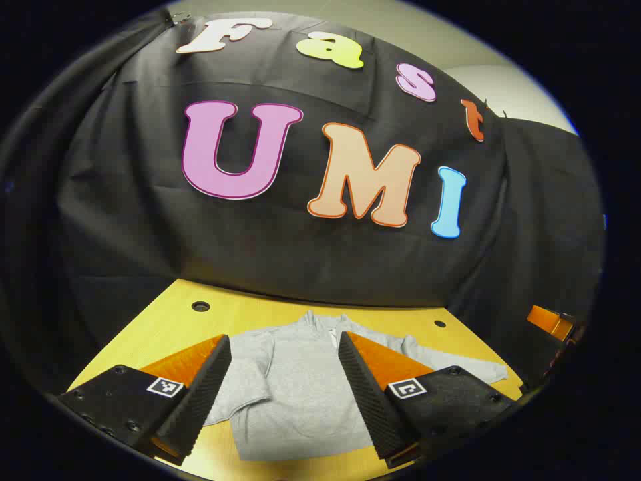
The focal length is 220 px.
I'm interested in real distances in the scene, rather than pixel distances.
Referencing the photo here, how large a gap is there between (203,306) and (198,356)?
0.482m

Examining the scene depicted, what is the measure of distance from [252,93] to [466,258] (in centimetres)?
99.1

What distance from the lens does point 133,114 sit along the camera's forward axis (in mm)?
336

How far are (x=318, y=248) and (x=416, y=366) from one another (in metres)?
0.520

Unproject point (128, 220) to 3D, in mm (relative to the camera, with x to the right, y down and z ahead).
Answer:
(-556, -74, 437)

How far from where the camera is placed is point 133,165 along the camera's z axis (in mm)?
403

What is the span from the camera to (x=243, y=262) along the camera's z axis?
0.585 meters

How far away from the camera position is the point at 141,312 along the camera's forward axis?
1.194 ft

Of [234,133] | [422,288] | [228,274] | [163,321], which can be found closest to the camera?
[163,321]

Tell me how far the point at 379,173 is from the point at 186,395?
63.6 centimetres

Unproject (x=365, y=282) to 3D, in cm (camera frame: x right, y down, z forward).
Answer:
(14.7, 15.0, 66.4)

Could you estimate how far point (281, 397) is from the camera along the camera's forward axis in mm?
260

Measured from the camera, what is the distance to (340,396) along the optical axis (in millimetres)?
283

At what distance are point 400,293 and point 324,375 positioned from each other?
0.472 metres

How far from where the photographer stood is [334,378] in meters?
0.324

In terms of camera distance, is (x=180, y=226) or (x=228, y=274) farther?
(x=228, y=274)

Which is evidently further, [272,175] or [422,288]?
[422,288]

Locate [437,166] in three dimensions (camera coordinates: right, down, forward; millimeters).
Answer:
(400, -279, 602)

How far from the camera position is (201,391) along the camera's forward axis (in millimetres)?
65

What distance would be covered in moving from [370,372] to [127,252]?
705 millimetres

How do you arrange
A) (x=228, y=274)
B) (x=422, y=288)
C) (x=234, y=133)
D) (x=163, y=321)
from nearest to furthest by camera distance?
(x=163, y=321)
(x=234, y=133)
(x=228, y=274)
(x=422, y=288)

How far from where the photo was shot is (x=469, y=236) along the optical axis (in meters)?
0.705
